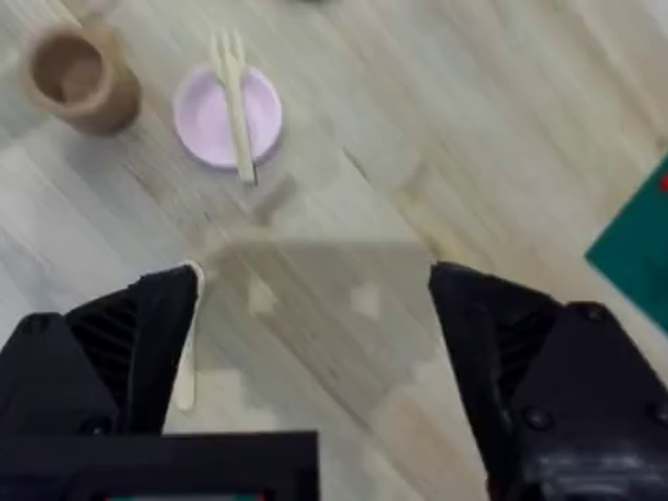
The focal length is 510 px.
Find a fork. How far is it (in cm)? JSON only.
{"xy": [227, 46], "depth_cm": 38.5}
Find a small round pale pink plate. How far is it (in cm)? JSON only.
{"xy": [202, 125], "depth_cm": 37.9}
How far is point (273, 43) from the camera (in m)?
0.392
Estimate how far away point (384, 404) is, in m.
0.400
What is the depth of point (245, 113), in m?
0.384
